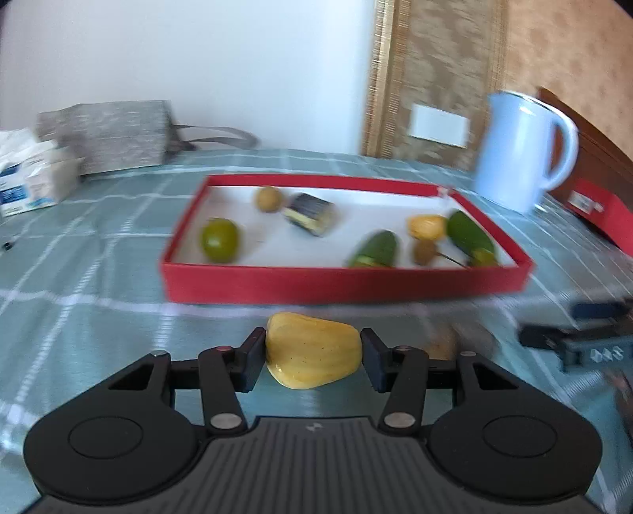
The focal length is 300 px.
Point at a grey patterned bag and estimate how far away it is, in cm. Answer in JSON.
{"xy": [113, 136], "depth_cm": 39.0}
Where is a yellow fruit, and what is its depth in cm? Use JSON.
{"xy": [308, 352], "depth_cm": 13.2}
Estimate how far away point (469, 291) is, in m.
0.221
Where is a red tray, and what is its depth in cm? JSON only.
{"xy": [188, 282], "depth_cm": 17.9}
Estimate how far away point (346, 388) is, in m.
0.152
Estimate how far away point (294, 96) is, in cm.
68.0
